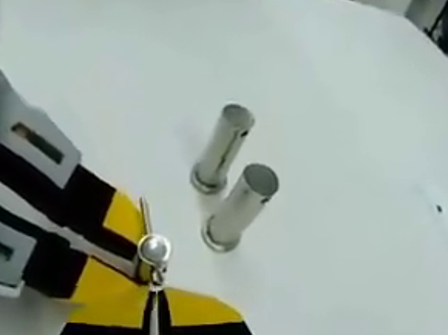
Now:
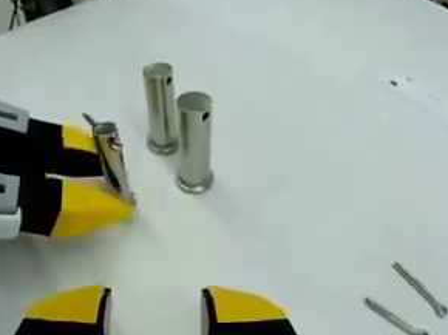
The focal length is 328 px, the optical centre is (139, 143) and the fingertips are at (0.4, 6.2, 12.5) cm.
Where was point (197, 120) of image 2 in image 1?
[255, 201]
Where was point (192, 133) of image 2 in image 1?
[243, 206]
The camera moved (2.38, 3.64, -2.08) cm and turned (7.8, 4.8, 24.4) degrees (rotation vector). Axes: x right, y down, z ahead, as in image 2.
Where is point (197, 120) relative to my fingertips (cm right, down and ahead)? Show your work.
Match in image 1: (255, 201)
Lens distortion: small
Corrected for the turn = (255, 201) rotated by (-7.8, -4.8, -24.4) degrees = (251, 197)
Parallax in y = 197 - 120 = 77 px
Pixels from centre = 197 - 143 = 54 px
Depth = (focal length * move down - pixels from centre * move ahead) / parallax = (328 * 3.64 - 54 * (-2.08)) / 77 = (1193.92 - (-112.32)) / 77 = 1306.24 / 77 = 17.0 cm
Right of the camera = (x - centre x) * depth / focal length = (197 - 139) * 17.0 / 328 = 3.0 cm
Down from the camera = (y - centre y) * depth / focal length = (120 - 143) * 17.0 / 328 = -1.2 cm
Offset = (right, down, depth) - fingertips = (3.0, -1.2, 17.0) - (0.4, 6.2, 12.5) = (2.6, -7.4, 4.5) cm
Would the fingertips close on that exact spot? no
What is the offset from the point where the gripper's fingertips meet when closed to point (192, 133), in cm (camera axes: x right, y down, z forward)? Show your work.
Match in image 1: (243, 206)
Lens distortion: small
Corrected for the turn = (243, 206) rotated by (-7.8, -4.8, -24.4) degrees = (242, 206)
Parallax in y = 206 - 133 = 73 px
Pixels from centre = 206 - 143 = 63 px
Depth = (focal length * move down - pixels from centre * move ahead) / parallax = (328 * 3.64 - 63 * (-2.08)) / 73 = (1193.92 - (-131.04)) / 73 = 1324.96 / 73 = 18.2 cm
Right of the camera = (x - centre x) * depth / focal length = (192 - 139) * 18.2 / 328 = 2.9 cm
Down from the camera = (y - centre y) * depth / focal length = (133 - 143) * 18.2 / 328 = -0.6 cm
Offset = (right, down, depth) - fingertips = (2.9, -0.6, 18.2) - (0.4, 6.2, 12.5) = (2.5, -6.8, 5.7) cm
Would the fingertips close on that exact spot? no
